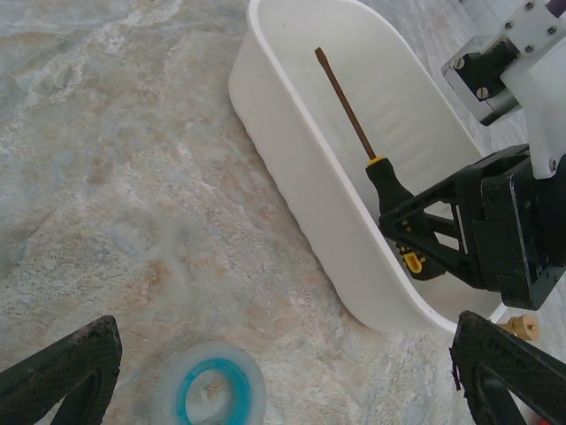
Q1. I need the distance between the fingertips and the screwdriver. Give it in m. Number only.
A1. 0.175

